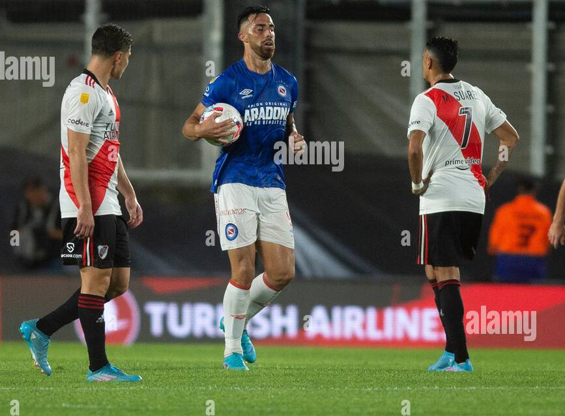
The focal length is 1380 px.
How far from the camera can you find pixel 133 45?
50.8 feet

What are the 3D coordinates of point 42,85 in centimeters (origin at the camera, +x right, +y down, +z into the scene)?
(-272, -139, 1565)

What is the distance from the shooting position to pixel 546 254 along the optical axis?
1517 centimetres

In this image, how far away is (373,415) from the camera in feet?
21.6

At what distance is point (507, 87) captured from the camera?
15729 millimetres

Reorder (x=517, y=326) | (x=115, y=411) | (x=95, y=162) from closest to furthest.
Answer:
(x=115, y=411) → (x=95, y=162) → (x=517, y=326)

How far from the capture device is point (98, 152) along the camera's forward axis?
307 inches

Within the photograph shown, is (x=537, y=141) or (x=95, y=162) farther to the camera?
(x=537, y=141)

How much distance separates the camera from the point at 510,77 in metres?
15.7

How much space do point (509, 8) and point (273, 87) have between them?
7.60 meters

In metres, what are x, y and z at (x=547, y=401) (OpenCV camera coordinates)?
(1.39, 1.01, 7.22)

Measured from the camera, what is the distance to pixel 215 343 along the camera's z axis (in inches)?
563

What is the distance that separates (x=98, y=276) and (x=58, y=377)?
82cm

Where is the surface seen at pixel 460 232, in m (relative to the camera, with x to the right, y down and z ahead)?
(1.11, 0.15, 8.61)

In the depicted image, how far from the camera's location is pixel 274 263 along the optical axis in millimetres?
8611

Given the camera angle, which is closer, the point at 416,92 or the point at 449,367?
the point at 449,367

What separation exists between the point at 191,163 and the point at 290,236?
268 inches

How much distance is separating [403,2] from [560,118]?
2.23 metres

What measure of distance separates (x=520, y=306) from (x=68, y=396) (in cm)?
802

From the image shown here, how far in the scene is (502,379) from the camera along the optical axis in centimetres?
841

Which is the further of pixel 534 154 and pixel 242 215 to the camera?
pixel 534 154

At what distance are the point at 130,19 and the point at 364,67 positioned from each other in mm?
2739

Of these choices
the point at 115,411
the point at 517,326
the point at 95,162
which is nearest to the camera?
the point at 115,411
